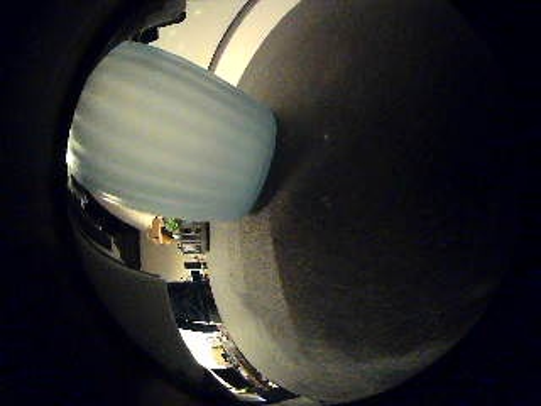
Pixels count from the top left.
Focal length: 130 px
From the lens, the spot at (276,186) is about 7.2 cm away.
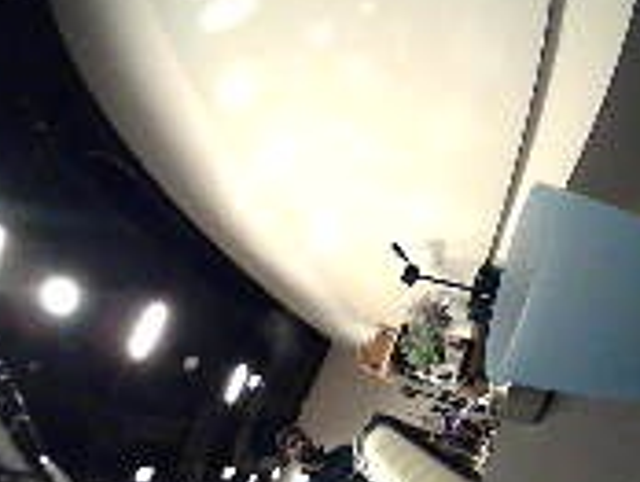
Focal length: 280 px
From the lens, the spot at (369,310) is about 260.7 cm away.
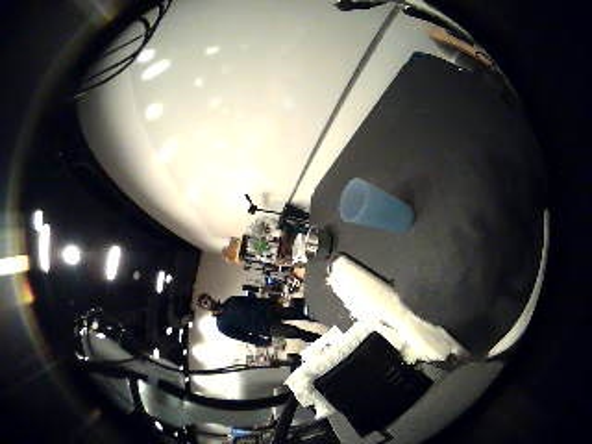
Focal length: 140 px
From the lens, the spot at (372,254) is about 40.4 cm away.
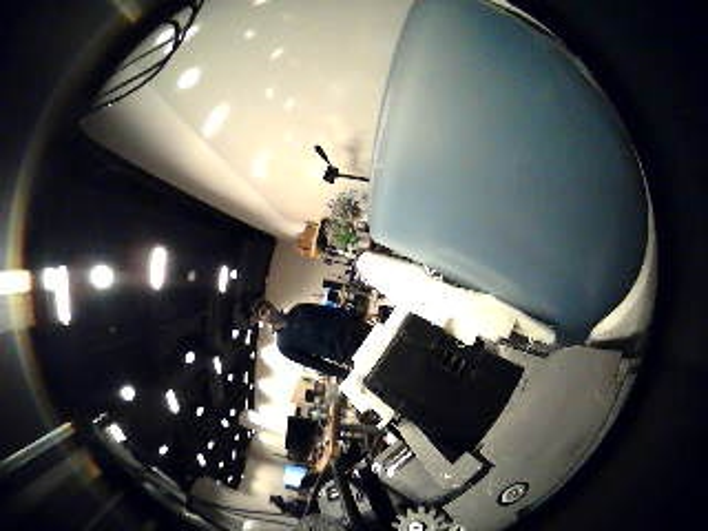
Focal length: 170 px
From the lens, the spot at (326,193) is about 143.3 cm away.
